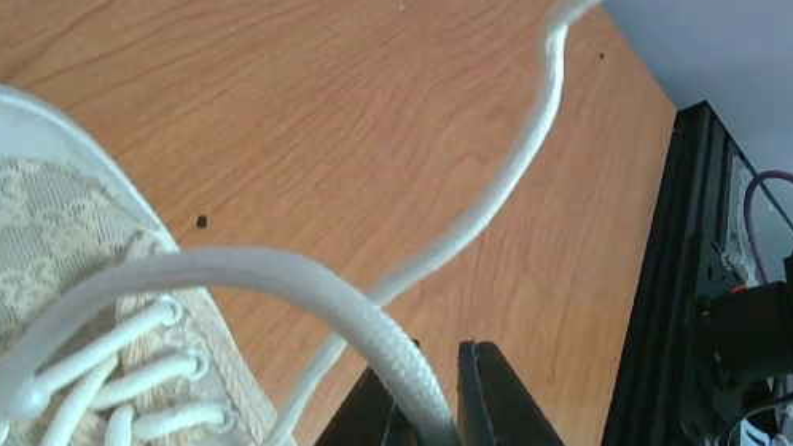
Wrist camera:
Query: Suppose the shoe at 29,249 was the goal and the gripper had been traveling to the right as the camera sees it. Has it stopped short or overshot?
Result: Overshot
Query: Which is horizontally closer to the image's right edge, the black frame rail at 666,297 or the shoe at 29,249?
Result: The black frame rail
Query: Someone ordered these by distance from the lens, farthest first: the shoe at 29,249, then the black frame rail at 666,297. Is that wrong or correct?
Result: Wrong
